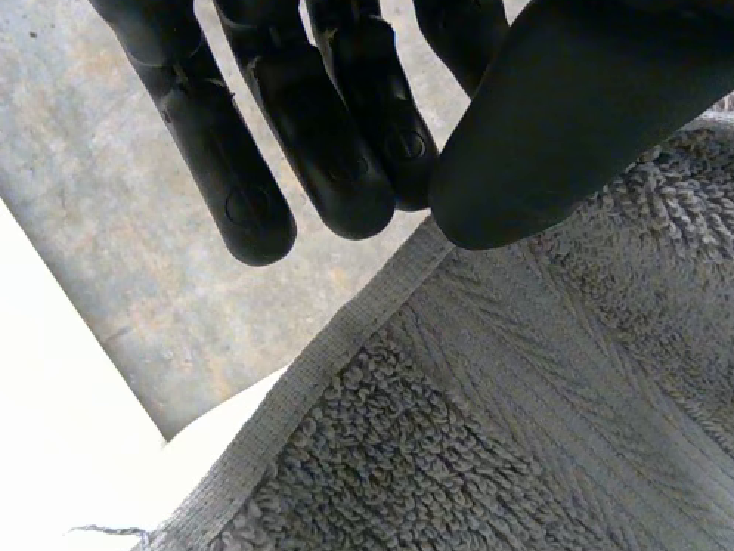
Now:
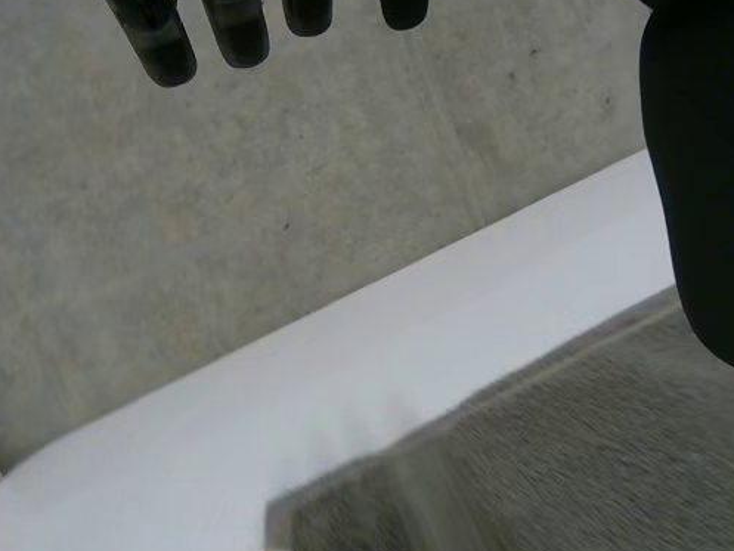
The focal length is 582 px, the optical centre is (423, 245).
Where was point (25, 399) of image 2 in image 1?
[180, 379]
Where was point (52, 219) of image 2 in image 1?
[191, 228]
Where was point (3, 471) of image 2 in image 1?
[167, 440]
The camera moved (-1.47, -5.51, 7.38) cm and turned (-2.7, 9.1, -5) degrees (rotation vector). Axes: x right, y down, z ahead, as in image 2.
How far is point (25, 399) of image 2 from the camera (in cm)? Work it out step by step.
Match in image 1: (180, 379)
Lens distortion: small
Without the rotation = (180, 379) rotated by (2.7, -9.1, 5) degrees = (55, 333)
Disparity in y = 333 - 399 = -66 px
Pixels from centre = 333 - 245 = 88 px
Depth = (focal length × move down - pixels from centre × move ahead) / disparity = (582 × (-5.51) - 88 × 7.38) / (-66) = (-3206.82 - 649.44) / (-66) = -3856.26 / (-66) = 58.4 cm
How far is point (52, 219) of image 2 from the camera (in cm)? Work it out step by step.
Match in image 1: (191, 228)
Lens distortion: small
Without the rotation = (191, 228) rotated by (2.7, -9.1, 5) degrees = (79, 172)
Disparity in y = 172 - 219 = -47 px
Pixels from centre = 172 - 245 = -73 px
Depth = (focal length × move down - pixels from centre × move ahead) / disparity = (582 × (-5.51) - (-73) × 7.38) / (-47) = (-3206.82 - (-538.74)) / (-47) = -2668.08 / (-47) = 56.8 cm
